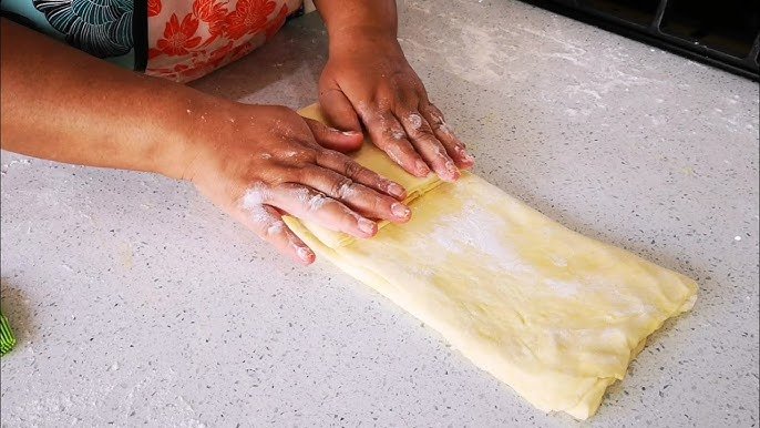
Q: depth of the dough at (512,286)
(in centimeters) Return JSON.
A: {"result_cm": 79.1}
